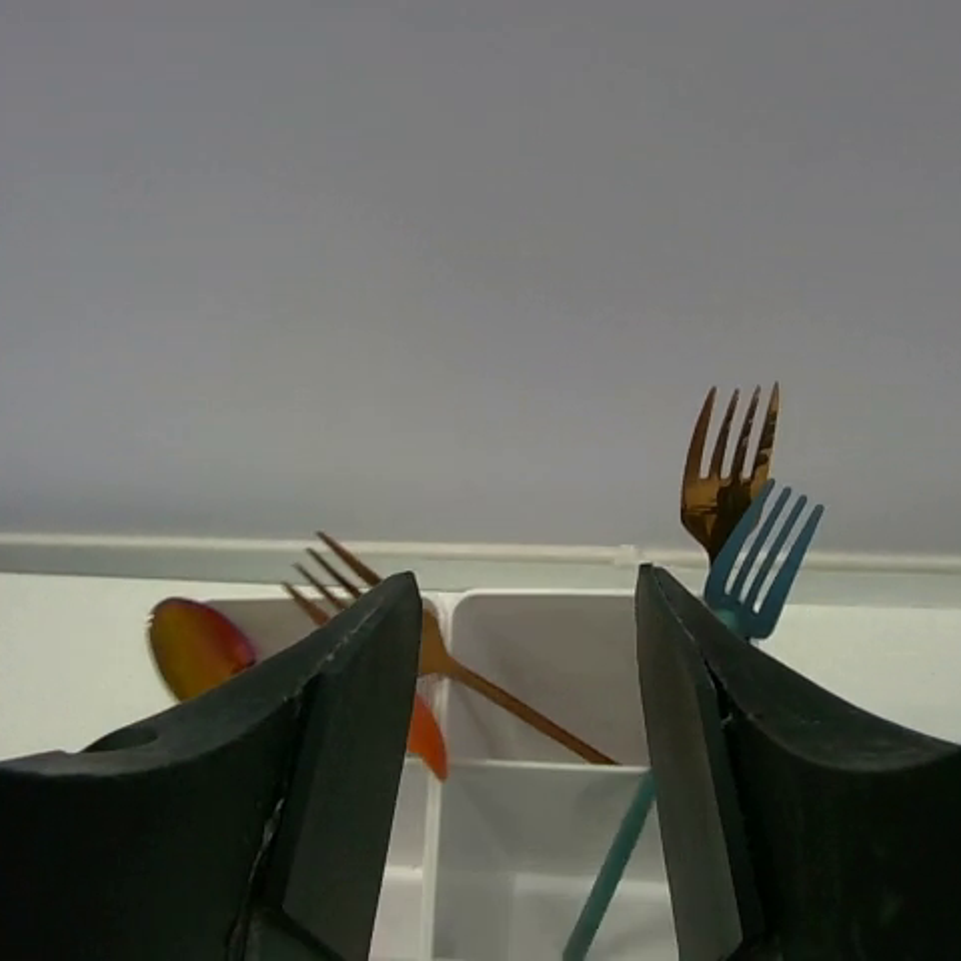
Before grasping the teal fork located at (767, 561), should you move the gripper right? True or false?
true
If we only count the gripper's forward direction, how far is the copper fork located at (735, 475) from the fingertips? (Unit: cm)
That'd be 6.0 cm.
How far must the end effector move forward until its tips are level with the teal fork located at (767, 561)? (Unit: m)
About 0.042 m.
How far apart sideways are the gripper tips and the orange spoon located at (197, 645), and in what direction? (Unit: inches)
Roughly 4.5 in left for the orange spoon located at (197, 645).
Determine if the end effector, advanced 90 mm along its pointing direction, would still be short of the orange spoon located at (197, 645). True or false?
false
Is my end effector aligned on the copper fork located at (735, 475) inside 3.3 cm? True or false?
false
